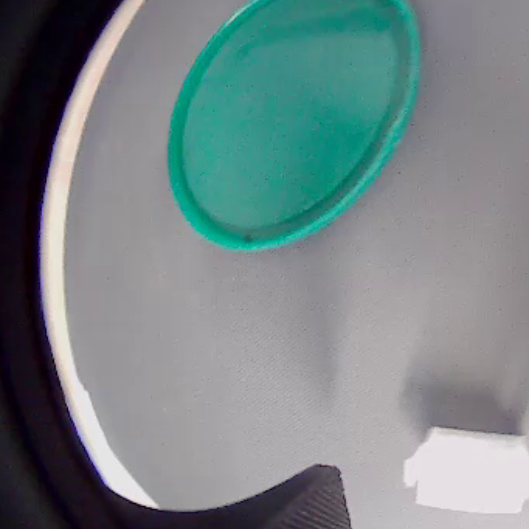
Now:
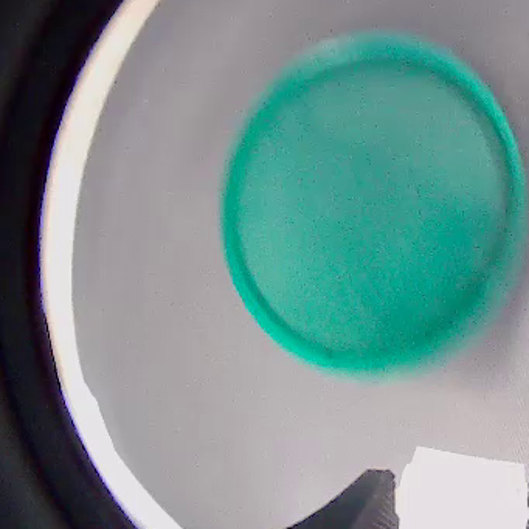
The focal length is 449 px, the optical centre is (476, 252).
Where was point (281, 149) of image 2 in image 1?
[217, 71]
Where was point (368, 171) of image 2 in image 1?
[281, 63]
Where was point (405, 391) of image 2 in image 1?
[319, 266]
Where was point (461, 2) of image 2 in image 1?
out of view
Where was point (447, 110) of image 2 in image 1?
[347, 2]
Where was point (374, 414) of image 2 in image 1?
[292, 301]
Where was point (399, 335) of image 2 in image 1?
[306, 200]
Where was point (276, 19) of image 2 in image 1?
out of view
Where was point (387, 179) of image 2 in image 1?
[296, 64]
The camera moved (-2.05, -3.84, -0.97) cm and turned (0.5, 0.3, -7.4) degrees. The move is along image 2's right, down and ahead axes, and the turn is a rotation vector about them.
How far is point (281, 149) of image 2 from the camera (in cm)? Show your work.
Same point in image 1: (217, 71)
Lens distortion: too large to triangulate
Depth by eye ≈ 10.9 cm
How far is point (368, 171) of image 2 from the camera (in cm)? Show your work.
Same point in image 1: (281, 63)
Lens distortion: too large to triangulate
Depth by eye ≈ 10.9 cm
